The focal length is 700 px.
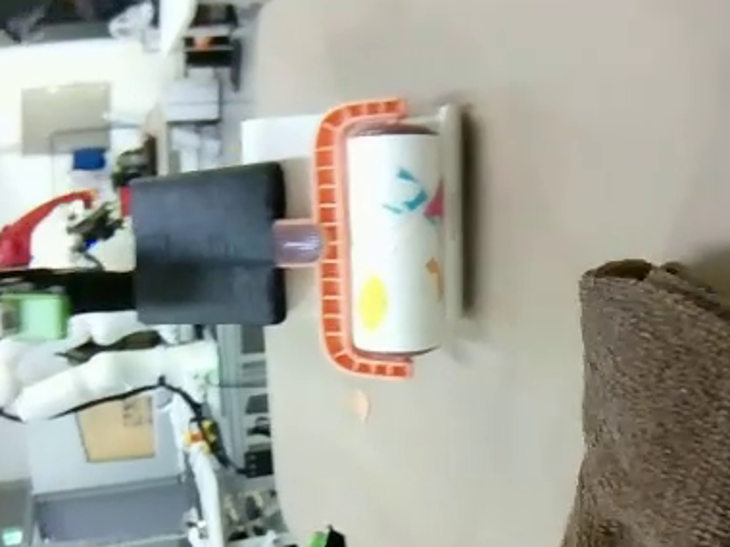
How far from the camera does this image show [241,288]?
33.0 centimetres

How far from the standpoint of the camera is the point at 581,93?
0.815 feet

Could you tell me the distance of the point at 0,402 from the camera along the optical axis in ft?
5.819

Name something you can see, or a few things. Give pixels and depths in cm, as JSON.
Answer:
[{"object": "cloth", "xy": [690, 459], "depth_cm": 12.8}]

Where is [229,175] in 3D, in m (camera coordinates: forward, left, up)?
(0.328, 0.064, 0.047)

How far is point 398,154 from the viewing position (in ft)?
0.989

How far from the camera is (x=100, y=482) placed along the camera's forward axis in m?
5.292

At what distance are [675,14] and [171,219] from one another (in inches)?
9.47

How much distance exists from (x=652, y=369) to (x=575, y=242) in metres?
0.139

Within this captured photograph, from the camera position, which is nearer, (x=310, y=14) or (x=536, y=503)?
(x=536, y=503)

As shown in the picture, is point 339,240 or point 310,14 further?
point 310,14

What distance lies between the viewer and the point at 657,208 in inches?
8.52

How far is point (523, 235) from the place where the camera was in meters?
0.293

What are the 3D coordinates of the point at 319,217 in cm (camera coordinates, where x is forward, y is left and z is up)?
(32.5, 2.1, 2.6)

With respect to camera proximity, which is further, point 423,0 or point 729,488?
point 423,0

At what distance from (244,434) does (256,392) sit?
133 millimetres

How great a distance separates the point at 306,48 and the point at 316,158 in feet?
0.881

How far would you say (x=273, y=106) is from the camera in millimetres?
666
